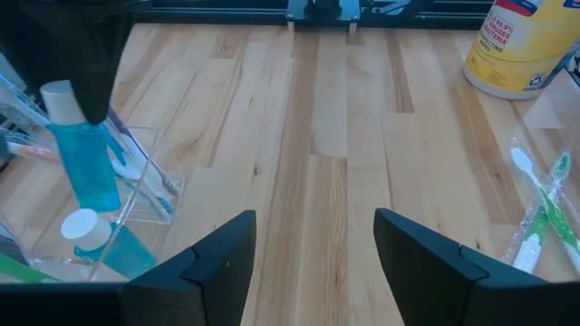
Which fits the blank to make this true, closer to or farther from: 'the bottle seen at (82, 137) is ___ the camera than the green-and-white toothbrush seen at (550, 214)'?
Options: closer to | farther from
closer to
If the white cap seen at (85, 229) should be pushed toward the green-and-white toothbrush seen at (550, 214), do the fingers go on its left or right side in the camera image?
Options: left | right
left
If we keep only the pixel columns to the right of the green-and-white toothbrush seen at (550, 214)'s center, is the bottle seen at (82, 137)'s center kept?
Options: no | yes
no
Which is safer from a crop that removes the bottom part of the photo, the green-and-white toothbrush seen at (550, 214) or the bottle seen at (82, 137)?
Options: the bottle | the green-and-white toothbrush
the bottle
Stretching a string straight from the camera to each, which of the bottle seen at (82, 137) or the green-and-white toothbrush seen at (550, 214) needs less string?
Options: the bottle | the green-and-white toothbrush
the bottle
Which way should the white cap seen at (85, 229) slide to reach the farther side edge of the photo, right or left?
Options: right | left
right
